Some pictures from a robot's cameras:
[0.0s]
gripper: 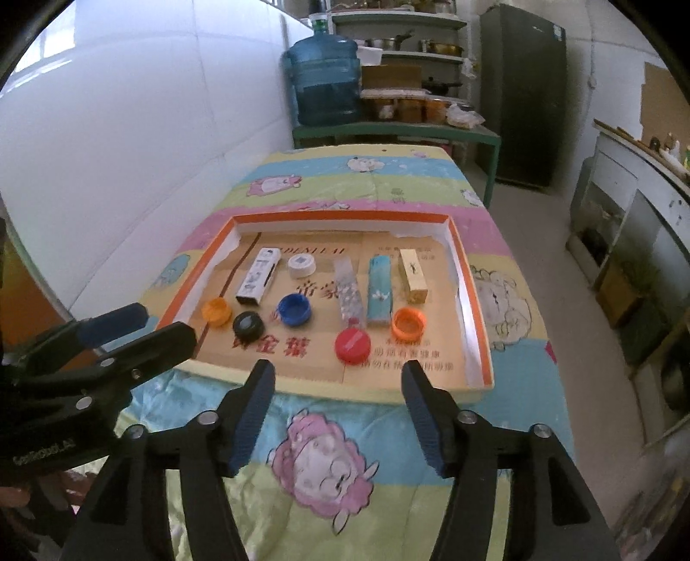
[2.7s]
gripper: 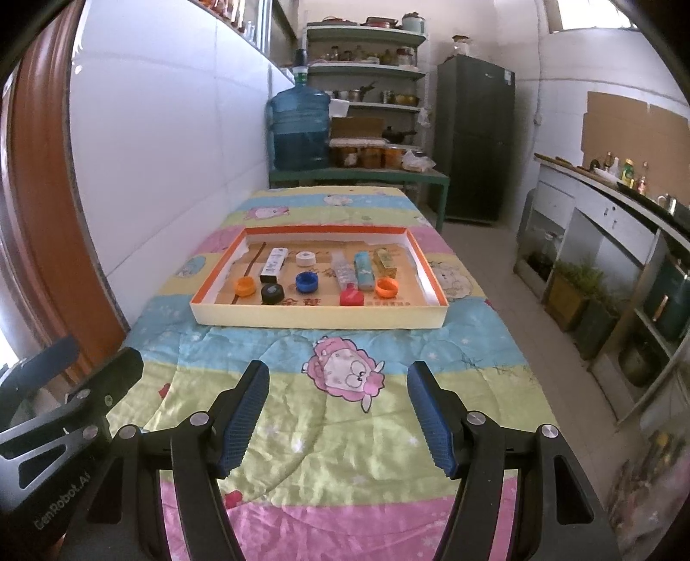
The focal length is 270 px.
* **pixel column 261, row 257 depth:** 41.8 centimeters
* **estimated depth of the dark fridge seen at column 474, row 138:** 163.7 centimeters
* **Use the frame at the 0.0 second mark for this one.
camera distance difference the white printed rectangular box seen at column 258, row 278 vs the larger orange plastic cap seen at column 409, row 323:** 4.1 centimeters
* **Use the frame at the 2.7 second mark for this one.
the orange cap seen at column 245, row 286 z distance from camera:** 34.0 centimeters
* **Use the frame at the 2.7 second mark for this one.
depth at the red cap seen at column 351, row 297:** 31.9 centimeters
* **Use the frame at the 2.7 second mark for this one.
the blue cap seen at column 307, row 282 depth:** 35.5 centimeters
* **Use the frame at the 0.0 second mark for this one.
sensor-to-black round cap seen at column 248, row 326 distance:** 23.4 centimeters
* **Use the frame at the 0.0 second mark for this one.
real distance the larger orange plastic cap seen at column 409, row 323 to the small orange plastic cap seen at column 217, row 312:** 18.7 centimeters
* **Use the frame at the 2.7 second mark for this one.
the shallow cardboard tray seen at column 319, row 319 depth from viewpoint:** 28.2 centimeters
